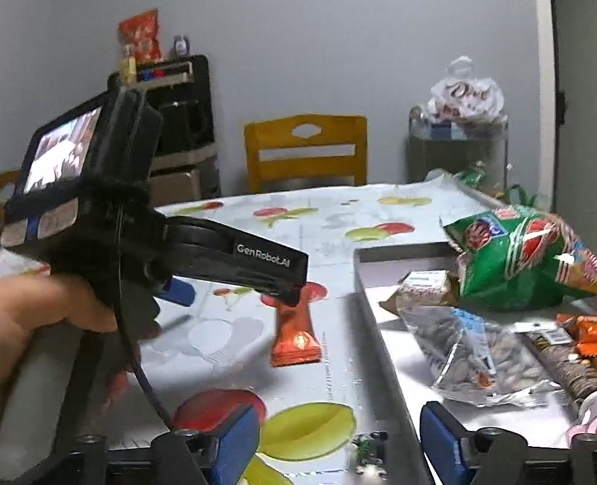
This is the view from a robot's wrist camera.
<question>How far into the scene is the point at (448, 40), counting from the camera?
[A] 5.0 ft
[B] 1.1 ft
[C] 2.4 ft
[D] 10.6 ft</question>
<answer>A</answer>
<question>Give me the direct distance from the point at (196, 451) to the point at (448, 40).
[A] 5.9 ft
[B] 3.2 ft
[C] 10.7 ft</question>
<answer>A</answer>
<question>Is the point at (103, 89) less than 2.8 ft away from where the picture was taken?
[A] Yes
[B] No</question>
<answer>B</answer>
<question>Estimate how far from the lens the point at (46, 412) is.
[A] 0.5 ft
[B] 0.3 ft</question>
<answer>A</answer>
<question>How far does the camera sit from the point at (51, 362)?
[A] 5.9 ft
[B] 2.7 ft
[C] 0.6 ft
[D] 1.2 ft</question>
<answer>C</answer>
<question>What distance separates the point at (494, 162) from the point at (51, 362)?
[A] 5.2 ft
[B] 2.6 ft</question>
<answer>A</answer>
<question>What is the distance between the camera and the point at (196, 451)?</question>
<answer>0.3 ft</answer>
